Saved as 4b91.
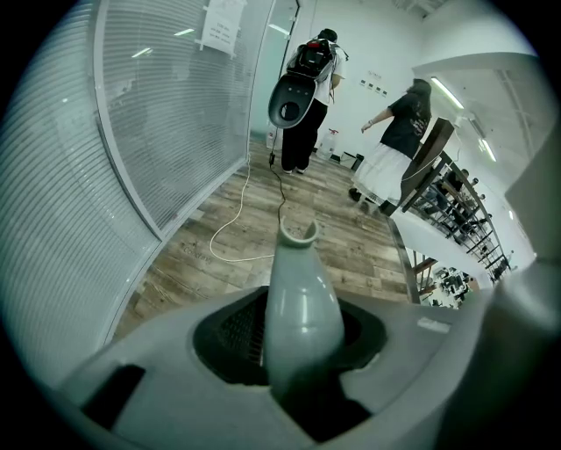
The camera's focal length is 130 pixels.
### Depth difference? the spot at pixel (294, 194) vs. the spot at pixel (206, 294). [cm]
around 75.0 cm

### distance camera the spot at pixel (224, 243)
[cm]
around 85.3 cm

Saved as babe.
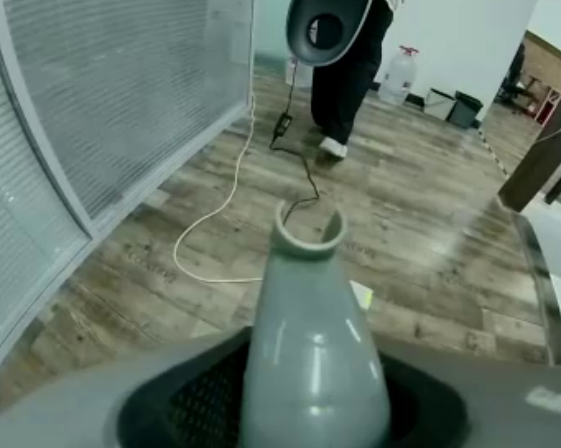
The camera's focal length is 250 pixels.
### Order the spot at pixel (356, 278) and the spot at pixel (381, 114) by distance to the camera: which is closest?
the spot at pixel (356, 278)

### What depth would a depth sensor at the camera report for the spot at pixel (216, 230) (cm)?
around 99.9 cm

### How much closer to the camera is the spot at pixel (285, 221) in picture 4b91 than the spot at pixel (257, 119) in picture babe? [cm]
55.1 cm

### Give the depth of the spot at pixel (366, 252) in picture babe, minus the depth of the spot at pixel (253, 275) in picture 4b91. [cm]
24.6 cm

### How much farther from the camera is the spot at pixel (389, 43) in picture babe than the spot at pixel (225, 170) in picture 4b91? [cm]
65.2 cm

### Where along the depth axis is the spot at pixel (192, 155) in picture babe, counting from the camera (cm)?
around 131.7 cm

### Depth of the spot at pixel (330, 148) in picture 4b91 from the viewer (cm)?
around 218.8 cm

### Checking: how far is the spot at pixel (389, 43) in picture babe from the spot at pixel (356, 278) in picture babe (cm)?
around 233.3 cm

